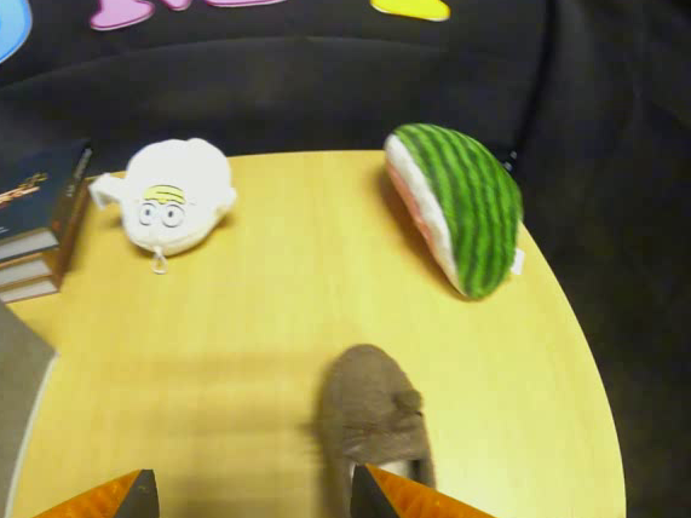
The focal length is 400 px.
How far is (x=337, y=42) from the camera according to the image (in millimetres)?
656

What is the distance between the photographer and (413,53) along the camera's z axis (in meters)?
0.697

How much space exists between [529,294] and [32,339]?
1.988 ft

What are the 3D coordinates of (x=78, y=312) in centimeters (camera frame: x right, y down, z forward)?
(-34.2, 7.0, 42.4)

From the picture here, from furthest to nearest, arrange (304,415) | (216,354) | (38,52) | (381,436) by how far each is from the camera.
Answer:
(38,52), (216,354), (304,415), (381,436)

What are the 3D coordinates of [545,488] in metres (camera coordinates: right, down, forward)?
(0.212, 0.233, 0.287)

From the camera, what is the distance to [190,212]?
0.471m

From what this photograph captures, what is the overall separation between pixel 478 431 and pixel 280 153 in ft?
2.087

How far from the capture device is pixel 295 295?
18.17 inches

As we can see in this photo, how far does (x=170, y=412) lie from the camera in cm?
33.5

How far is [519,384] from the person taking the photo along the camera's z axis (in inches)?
14.91

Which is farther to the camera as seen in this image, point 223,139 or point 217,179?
point 223,139

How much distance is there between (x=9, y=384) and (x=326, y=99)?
759mm

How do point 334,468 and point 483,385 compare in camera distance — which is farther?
point 483,385

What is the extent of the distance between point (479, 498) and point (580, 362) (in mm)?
222

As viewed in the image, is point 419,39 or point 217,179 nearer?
point 217,179

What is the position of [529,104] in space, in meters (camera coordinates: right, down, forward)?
(0.461, -0.436, 0.816)

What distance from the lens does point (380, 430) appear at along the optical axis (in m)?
0.276

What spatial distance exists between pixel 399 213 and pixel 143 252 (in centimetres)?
38.0

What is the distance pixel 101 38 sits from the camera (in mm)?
523

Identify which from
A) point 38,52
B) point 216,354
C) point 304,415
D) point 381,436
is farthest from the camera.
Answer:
point 38,52

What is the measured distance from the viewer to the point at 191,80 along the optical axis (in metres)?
0.652

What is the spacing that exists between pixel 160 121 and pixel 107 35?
0.809 ft
